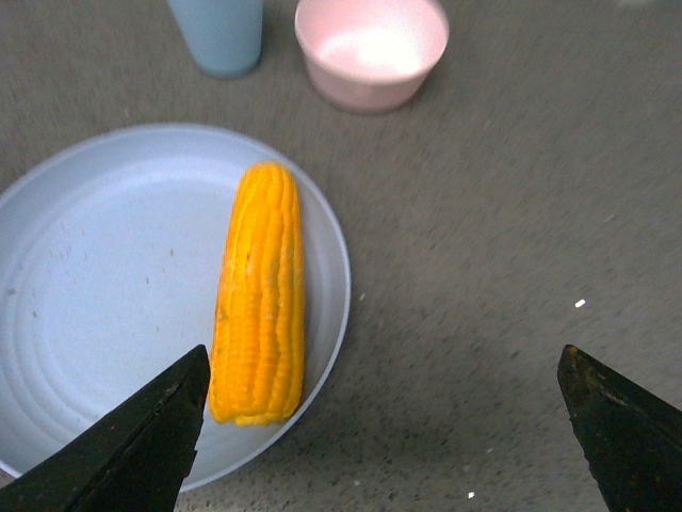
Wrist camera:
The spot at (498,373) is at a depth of 26 cm.
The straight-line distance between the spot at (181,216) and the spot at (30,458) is 16 cm.
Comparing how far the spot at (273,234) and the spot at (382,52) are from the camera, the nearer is the spot at (273,234).
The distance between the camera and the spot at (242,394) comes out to 20 cm.
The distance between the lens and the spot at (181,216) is 28 cm.
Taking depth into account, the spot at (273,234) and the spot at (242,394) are 9 cm apart.
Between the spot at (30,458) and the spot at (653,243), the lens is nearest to the spot at (30,458).
